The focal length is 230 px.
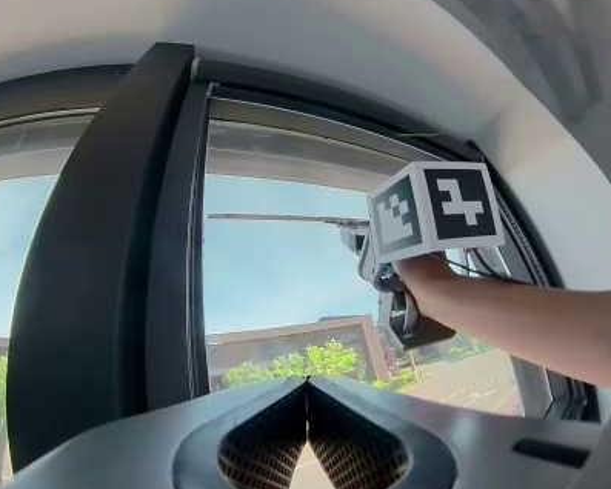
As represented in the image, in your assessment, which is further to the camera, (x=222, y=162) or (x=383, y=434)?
(x=222, y=162)

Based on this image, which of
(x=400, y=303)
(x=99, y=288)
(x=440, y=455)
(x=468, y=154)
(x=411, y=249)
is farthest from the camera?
(x=468, y=154)

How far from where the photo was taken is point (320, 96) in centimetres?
39.9

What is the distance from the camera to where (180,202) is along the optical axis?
0.20m

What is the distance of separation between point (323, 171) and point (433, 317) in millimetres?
433

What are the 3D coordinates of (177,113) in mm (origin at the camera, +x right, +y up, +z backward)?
(-162, 172, -258)

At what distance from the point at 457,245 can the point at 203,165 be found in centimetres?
27.1

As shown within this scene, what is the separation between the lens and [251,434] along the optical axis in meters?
0.06

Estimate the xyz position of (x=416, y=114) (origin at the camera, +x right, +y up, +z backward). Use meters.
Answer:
(0.309, 0.370, -0.580)

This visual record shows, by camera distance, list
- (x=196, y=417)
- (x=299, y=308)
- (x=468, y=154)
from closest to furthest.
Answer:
1. (x=196, y=417)
2. (x=299, y=308)
3. (x=468, y=154)

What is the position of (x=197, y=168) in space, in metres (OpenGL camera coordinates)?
(-0.117, 0.085, -0.236)

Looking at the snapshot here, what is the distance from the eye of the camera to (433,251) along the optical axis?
5.43 inches

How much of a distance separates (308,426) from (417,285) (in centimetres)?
14.9

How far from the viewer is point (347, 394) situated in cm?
8.0

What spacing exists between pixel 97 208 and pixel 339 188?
491mm

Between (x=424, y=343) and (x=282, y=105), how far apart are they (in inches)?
16.06

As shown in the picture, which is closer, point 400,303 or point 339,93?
point 400,303

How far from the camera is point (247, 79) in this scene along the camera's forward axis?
1.134ft

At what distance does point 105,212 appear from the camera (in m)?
0.14

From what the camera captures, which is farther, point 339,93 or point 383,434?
point 339,93

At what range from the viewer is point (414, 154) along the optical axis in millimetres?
576

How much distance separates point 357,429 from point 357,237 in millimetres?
220

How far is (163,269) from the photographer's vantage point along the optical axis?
0.528 ft
